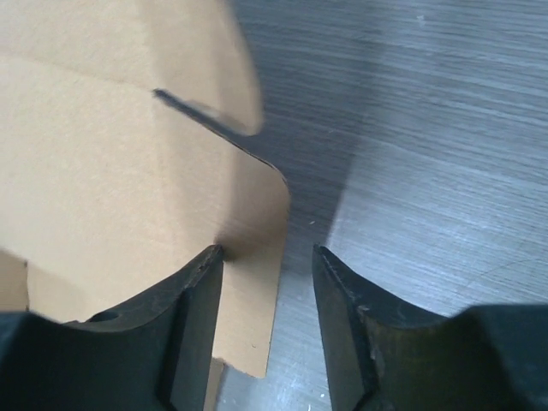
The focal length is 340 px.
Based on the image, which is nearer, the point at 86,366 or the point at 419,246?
the point at 86,366

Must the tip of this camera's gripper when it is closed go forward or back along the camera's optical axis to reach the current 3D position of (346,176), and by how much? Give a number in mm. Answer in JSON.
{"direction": "forward", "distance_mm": 74}

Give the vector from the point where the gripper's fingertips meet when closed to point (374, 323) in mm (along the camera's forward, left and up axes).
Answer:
(-85, -22, -4)

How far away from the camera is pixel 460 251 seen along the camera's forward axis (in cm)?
21.1

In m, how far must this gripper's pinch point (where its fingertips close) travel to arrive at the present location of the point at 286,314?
0.140

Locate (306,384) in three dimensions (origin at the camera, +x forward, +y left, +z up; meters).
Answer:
(0.285, -0.031, -0.149)

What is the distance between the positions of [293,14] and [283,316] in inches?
8.57

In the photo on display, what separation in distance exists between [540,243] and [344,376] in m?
0.176

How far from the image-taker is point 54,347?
0.041 metres

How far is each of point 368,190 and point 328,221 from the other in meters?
0.035

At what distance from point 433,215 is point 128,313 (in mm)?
192

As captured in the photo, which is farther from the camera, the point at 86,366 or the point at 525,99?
the point at 525,99

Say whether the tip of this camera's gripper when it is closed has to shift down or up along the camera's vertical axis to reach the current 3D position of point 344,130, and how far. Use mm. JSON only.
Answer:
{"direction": "up", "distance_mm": 68}

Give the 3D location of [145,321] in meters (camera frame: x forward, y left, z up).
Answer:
(0.067, 0.025, -0.022)

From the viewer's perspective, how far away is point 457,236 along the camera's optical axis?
20.9cm

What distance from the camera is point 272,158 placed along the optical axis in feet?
0.783

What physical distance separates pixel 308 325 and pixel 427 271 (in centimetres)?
10.1

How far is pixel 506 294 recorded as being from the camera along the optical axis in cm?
20.8

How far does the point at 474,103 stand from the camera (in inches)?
7.32

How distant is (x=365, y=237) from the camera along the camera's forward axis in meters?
0.231

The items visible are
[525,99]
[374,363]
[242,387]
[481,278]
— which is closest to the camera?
[374,363]

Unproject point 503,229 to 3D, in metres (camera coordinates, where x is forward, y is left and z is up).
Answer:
(0.199, -0.140, -0.012)

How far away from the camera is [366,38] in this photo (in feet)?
0.644

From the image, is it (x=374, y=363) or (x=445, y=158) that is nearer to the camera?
(x=374, y=363)

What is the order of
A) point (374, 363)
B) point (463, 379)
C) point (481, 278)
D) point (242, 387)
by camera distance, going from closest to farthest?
point (463, 379), point (374, 363), point (481, 278), point (242, 387)

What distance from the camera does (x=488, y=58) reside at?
0.178 meters
